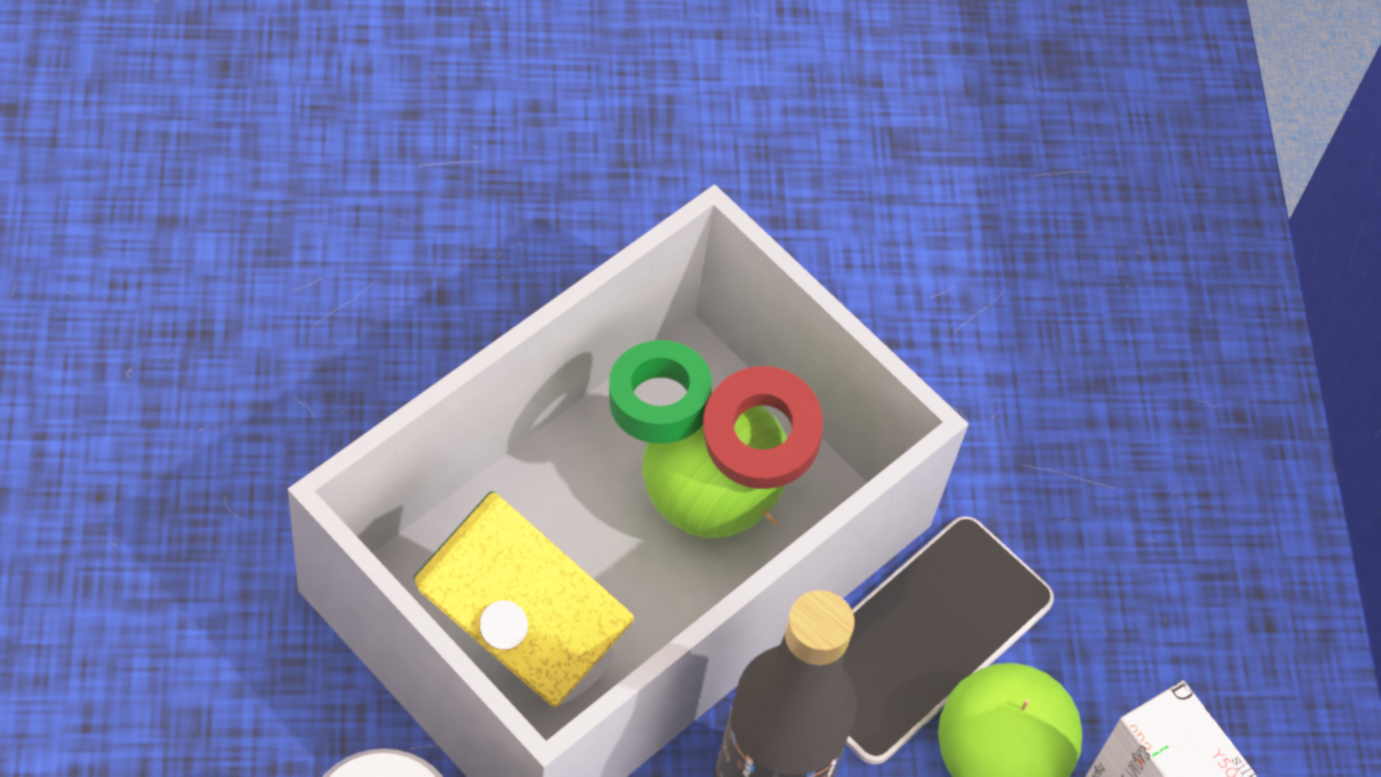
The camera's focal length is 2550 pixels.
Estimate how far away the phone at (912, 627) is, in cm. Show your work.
Actual size ~ 7.0 cm
Endpoints: (876, 588), (961, 680)
Size in pixels = sqrt((961 - 876)**2 + (680 - 588)**2) = 125 px
Depth = focal length * actual size / size in pixels = 2550 * 7.0 / 125 = 142.8 cm
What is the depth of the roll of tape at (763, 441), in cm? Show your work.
Actual size ~ 6.8 cm
Endpoints: (763, 366), (763, 488)
Size in pixels = 488 - 366 = 122 px
Depth = focal length * actual size / size in pixels = 2550 * 6.8 / 122 = 142.1 cm
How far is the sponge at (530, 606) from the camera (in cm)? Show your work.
Actual size ~ 10.2 cm
Endpoints: (449, 534), (595, 663)
Size in pixels = sqrt((595 - 449)**2 + (663 - 534)**2) = 195 px
Depth = focal length * actual size / size in pixels = 2550 * 10.2 / 195 = 133.4 cm
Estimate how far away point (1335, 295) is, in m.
1.868
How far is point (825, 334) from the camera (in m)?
1.405
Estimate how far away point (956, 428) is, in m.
1.358
